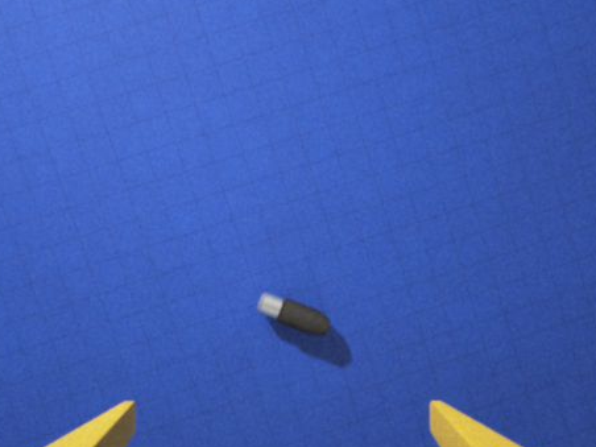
The estimated distance from the spot at pixel (413,54) to the plug seen at (294,314) is 16.7 cm.
Measured from the camera, the plug seen at (294,314) is 23.7 cm away.
In the real scene, the spot at pixel (536,172) and the spot at pixel (273,302) are separated by 17.7 cm, point to point.
